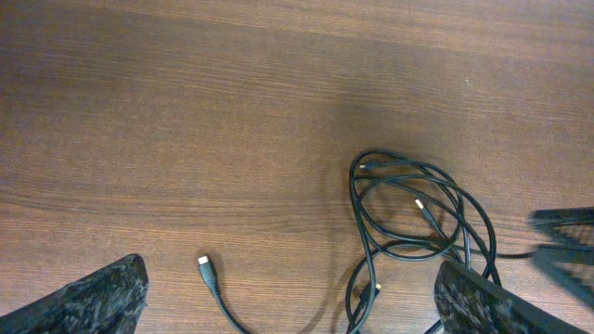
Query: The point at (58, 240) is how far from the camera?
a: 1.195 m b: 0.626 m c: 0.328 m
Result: c: 0.328 m
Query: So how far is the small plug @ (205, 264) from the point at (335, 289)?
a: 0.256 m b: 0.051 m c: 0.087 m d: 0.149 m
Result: d: 0.149 m
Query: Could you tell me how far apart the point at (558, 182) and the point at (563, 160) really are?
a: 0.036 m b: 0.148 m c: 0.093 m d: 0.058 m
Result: a: 0.036 m
